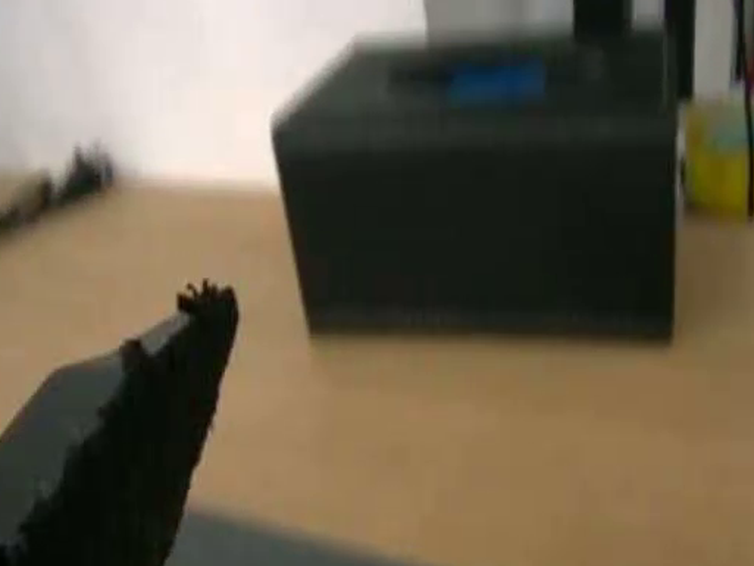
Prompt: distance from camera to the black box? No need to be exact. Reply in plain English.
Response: 0.34 metres or so.

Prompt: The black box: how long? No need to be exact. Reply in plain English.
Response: It's about 0.19 metres long.

